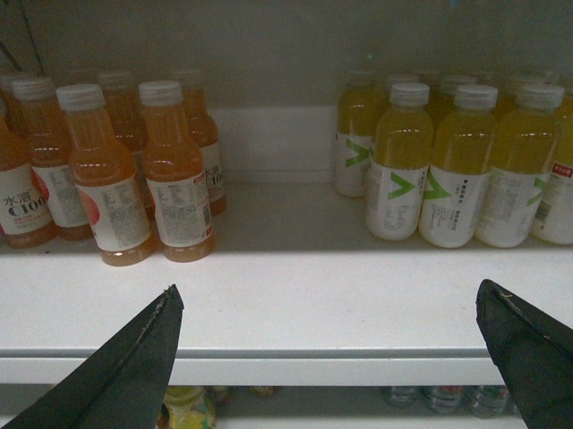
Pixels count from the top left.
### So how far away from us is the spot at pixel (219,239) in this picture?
approximately 459 mm

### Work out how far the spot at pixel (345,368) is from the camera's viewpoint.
approximately 315 mm

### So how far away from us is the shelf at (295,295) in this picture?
approximately 370 mm

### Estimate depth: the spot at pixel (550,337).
approximately 75 mm

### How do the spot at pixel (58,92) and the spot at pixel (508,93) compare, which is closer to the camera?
the spot at pixel (58,92)

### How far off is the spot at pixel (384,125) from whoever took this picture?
approximately 396 mm

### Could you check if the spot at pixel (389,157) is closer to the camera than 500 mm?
yep

